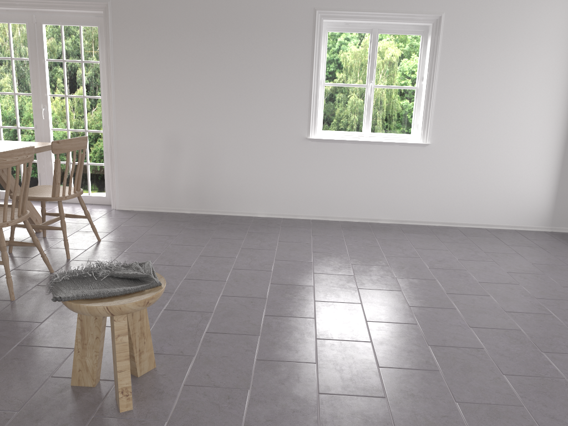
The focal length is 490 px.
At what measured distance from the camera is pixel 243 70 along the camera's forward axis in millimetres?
4903

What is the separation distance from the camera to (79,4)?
4827mm

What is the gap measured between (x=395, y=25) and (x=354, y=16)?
0.46 m

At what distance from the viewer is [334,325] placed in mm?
2850

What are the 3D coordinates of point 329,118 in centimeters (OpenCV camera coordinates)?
(48, -100, 518)

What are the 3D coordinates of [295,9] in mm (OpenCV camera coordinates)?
(115, -1966, 4744)

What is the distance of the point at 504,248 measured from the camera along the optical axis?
4493mm

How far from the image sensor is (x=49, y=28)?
5094 mm

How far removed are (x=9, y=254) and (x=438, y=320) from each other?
10.4ft

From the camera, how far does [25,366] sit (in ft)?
7.56

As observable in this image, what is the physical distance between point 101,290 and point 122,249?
209 centimetres

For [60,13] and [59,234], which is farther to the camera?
[60,13]

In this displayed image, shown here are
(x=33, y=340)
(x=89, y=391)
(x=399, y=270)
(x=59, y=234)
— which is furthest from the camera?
(x=59, y=234)

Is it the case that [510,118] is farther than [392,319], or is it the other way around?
[510,118]

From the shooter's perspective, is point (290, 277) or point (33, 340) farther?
point (290, 277)

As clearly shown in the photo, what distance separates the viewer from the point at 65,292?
1953mm

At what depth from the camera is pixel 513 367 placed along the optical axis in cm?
248

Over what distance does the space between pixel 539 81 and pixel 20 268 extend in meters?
4.87

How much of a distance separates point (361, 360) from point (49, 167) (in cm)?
437

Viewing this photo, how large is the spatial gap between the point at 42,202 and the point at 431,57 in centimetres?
382

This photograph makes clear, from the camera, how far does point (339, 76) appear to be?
200 inches

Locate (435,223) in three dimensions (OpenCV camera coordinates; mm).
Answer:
(1599, 114, 5184)

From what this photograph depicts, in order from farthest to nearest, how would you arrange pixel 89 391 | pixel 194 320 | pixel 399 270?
1. pixel 399 270
2. pixel 194 320
3. pixel 89 391
